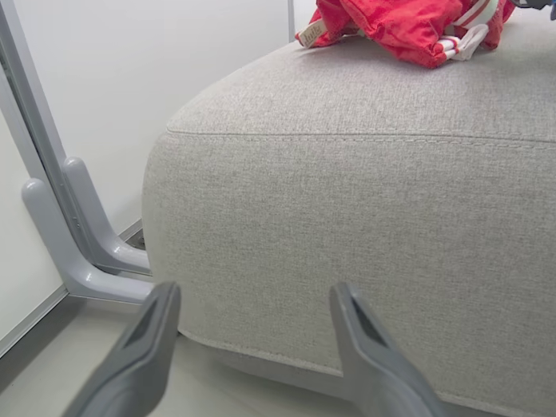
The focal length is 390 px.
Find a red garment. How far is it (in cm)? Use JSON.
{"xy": [410, 19], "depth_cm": 29.4}
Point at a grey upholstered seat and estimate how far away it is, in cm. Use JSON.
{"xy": [530, 187], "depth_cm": 23.6}
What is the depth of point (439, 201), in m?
0.26
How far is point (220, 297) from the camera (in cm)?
37.4
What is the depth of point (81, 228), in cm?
63.0
